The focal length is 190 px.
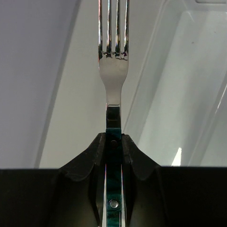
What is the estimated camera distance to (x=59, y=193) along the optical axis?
0.136ft

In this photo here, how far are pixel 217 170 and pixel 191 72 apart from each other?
0.207 metres

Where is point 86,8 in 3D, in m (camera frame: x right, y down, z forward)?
(-0.048, -0.187, 0.329)

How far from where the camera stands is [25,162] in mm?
399

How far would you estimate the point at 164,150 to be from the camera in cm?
23.2

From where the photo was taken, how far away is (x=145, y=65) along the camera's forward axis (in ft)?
0.842

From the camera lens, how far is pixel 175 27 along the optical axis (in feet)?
0.755

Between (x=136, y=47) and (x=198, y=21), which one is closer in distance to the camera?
(x=198, y=21)

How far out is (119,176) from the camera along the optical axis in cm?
11.9

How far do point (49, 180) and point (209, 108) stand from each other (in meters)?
0.210

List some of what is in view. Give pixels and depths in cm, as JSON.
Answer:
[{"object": "silver fork", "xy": [113, 66], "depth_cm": 14.2}, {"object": "white tray", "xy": [185, 90], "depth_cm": 22.1}]

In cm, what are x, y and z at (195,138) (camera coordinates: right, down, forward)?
(9.4, 2.9, 21.4)

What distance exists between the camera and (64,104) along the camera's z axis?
0.352 m

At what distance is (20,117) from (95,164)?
318 mm

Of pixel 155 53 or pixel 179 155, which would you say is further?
pixel 155 53

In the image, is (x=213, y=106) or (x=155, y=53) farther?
(x=155, y=53)

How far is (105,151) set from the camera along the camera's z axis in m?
0.123

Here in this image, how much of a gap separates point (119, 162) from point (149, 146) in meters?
0.130
